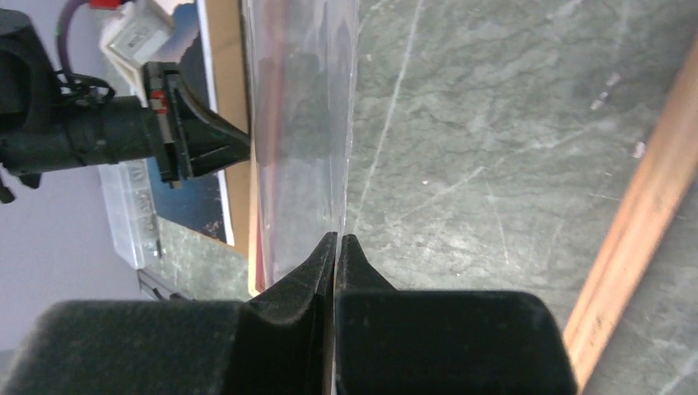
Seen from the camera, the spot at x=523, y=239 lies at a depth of 9 in.
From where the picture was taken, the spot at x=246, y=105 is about 16 in away.
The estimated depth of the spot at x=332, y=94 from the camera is 13 in.
